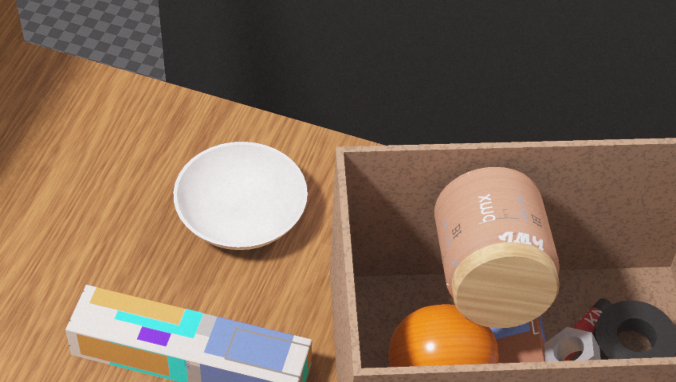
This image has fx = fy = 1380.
is the jar at 497,247 more distant from the lens than the bowl at 240,195
A: Yes
B: No
B
is the box at 182,341 more distant from the lens than point 477,132
A: Yes
B: No
B
is point 662,302 more distant from the lens than point 602,55
A: No
B: Yes
A
how far away is point 586,265 from the camera in this shot
A: 260 millimeters
B: 1186 millimeters
C: 556 millimeters
B
At what distance from the camera does point 96,307 appear?
A: 1107 millimeters
B: 2416 millimeters
A
Could you estimate how far point 560,356 is from the camera?
A: 710 millimeters
B: 463 millimeters
C: 1089 millimeters
C
Is point 369,286 less than 3000 millimeters from the camera?
A: No
B: Yes
B
Give me the direct distance from the jar at 497,247 to point 96,307.
A: 174 millimeters
B: 333 millimeters
B
